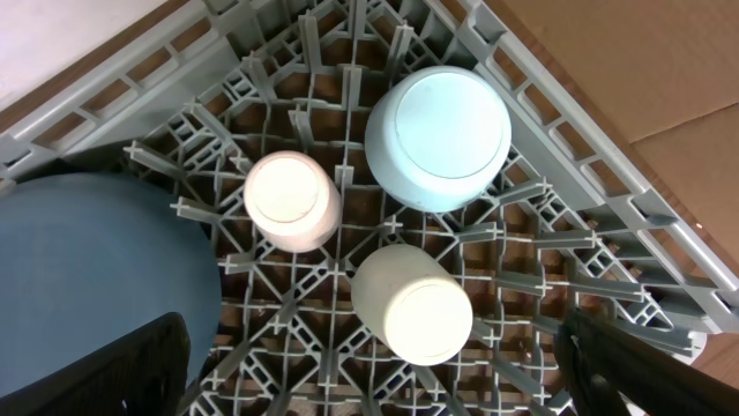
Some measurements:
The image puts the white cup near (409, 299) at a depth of 8.9 inches.
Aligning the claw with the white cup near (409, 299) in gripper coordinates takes 1.0 inches to the right and 2.9 inches down.
